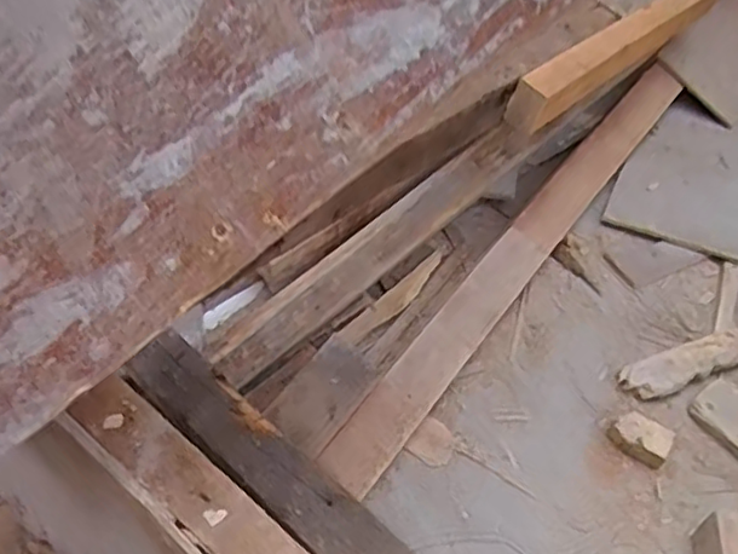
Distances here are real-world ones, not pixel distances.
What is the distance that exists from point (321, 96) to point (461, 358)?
55.2cm

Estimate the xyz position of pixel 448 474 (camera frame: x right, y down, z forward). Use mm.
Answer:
(80, 199, 736)

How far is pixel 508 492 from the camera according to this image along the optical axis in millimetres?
726

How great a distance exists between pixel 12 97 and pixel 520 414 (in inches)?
24.42

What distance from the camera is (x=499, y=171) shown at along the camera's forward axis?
93.6 centimetres

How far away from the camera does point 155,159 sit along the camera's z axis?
27.9 cm

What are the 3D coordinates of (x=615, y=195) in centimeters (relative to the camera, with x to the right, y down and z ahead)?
(33.0, -11.0, 98.0)

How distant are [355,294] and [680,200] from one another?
479 mm

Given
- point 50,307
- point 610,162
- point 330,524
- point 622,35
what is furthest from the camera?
point 610,162

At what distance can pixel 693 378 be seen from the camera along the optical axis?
0.802 m

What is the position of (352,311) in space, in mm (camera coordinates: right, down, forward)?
(-19, 39, 830)

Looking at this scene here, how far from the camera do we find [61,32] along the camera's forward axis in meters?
0.270

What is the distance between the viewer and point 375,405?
2.400 feet

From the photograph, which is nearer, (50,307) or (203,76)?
(203,76)

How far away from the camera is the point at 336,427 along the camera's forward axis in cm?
68.9

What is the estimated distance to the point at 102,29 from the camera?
10.58 inches

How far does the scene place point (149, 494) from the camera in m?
0.385

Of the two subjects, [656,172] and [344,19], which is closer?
[344,19]

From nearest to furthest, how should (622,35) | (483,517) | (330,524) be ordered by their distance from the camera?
(330,524), (483,517), (622,35)

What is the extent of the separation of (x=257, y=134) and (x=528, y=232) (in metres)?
0.652

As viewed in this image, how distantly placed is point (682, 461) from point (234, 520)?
21.15 inches

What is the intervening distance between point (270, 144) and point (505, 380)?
586 millimetres

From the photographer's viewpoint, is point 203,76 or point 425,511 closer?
point 203,76
